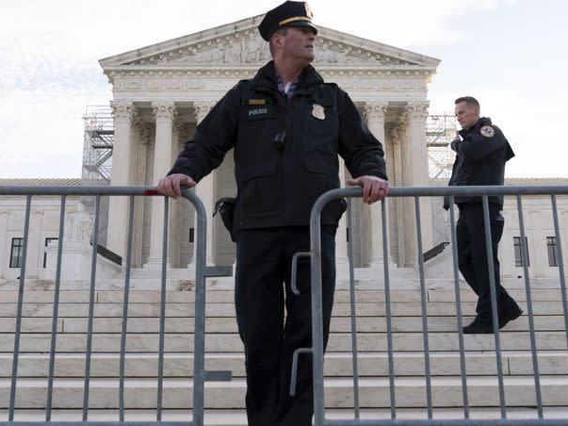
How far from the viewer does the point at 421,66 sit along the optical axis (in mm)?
31171

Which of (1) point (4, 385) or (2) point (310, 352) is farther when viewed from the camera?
(1) point (4, 385)

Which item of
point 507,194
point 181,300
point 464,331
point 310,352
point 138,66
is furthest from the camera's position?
point 138,66

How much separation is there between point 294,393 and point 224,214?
112 cm

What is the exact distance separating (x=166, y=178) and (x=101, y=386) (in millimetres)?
2219

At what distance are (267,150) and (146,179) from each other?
101 ft

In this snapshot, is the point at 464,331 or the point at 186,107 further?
the point at 186,107

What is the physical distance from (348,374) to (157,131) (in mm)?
26214

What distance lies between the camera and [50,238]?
4192 centimetres

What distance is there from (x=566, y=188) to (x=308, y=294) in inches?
74.0

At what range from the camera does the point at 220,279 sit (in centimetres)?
1562

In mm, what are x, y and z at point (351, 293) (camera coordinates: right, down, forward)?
(423, 503, 3684)

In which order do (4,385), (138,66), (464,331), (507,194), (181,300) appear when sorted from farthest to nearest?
(138,66)
(181,300)
(464,331)
(4,385)
(507,194)

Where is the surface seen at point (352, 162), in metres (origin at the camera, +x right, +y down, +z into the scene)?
(0.44, -0.32, 3.76)

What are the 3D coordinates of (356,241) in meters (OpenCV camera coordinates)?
(4.03, 1.60, 32.79)

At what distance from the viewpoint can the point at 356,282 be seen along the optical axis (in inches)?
629

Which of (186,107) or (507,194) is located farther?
(186,107)

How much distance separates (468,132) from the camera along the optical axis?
6.85 metres

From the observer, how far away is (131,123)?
1206 inches

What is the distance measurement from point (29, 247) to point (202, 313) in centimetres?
4307

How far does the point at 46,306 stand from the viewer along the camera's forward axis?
24.8 feet

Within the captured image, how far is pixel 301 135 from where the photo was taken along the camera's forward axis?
3.47 metres

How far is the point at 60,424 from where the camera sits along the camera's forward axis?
3.40 m
